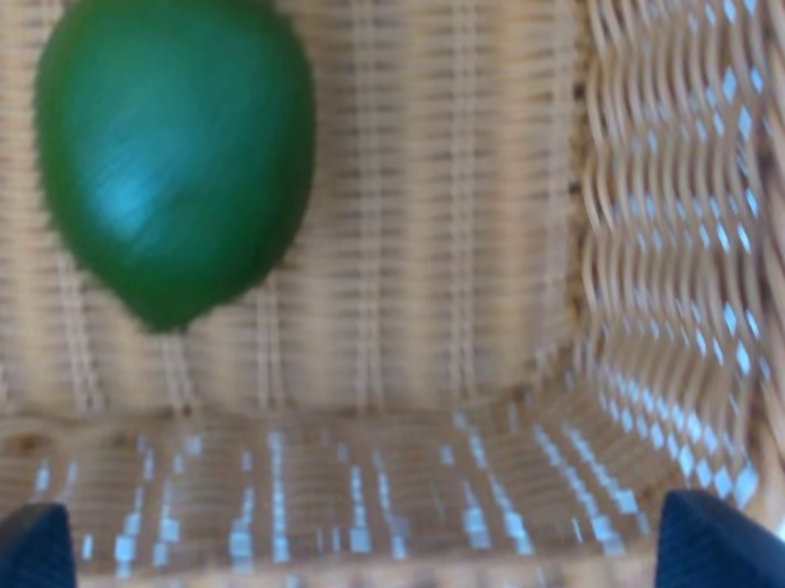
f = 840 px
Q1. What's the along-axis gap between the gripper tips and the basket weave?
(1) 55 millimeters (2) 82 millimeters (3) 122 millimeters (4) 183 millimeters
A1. (3)

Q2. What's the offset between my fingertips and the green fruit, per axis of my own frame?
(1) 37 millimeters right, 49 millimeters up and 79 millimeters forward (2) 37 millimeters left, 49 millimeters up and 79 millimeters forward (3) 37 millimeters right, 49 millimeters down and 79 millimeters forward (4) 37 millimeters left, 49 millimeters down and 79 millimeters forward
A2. (2)

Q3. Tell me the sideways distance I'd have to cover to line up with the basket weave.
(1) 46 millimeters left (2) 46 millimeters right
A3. (2)

